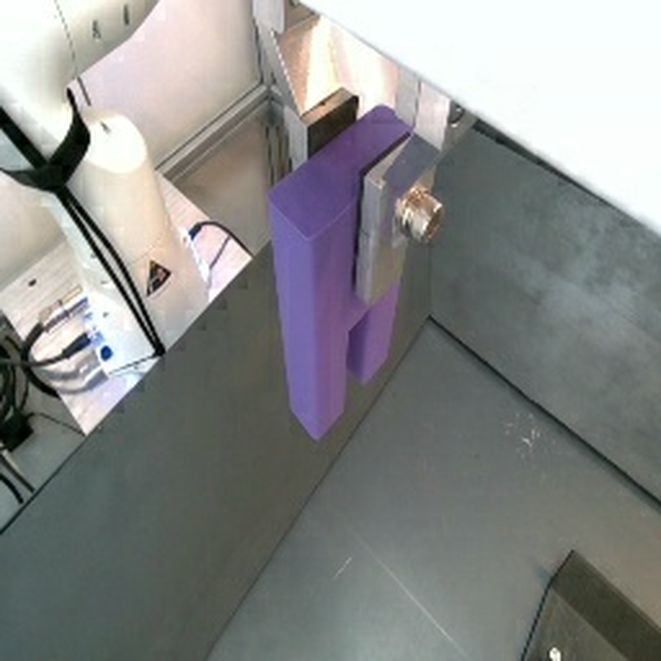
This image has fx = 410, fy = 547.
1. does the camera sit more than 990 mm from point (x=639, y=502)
no
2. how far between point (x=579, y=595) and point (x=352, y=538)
It comes to 24 cm.
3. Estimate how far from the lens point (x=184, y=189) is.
Somewhere near 89 cm.
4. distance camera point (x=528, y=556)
Around 45 cm.
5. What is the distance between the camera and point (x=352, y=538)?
Maybe 46 cm.
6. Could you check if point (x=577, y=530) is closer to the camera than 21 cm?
no
